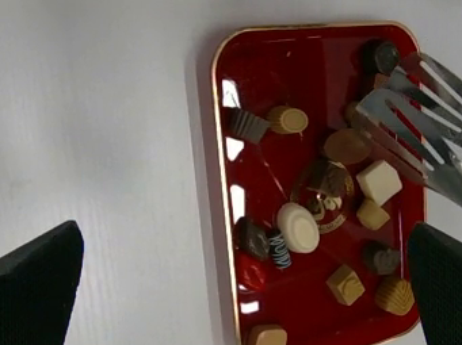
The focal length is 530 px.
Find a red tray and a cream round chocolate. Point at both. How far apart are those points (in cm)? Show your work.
Red tray: pixel (304, 68), depth ≈ 36.7 cm
Cream round chocolate: pixel (298, 225), depth ≈ 36.6 cm
Difference across the image ≈ 10.8 cm
Depth difference = 36.7 - 36.6 = 0.1 cm
Distance = √(difference across the image² + depth difference²) = √(10.8² + 0.1²) = 10.8 cm
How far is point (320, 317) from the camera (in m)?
0.399
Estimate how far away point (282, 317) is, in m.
0.383
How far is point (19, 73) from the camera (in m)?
0.289
